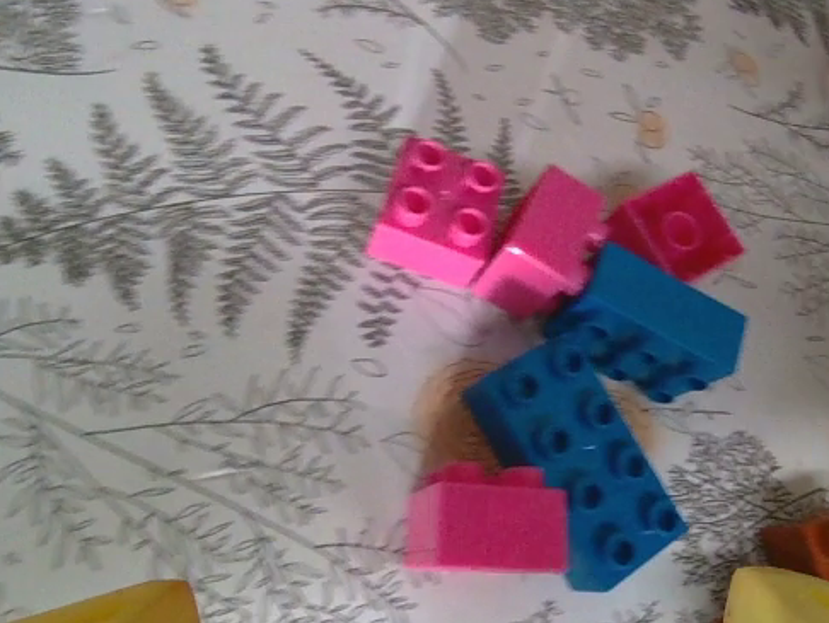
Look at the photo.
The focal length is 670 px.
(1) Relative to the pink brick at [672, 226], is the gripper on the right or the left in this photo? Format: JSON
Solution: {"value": "left"}
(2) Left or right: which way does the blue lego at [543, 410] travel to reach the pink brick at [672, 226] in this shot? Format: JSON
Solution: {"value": "right"}
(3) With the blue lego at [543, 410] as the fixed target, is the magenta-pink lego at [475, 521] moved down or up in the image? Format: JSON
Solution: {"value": "up"}
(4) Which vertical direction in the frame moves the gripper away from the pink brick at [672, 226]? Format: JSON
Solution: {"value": "down"}
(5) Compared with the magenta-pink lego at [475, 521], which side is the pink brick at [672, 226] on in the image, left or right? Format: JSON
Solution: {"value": "right"}
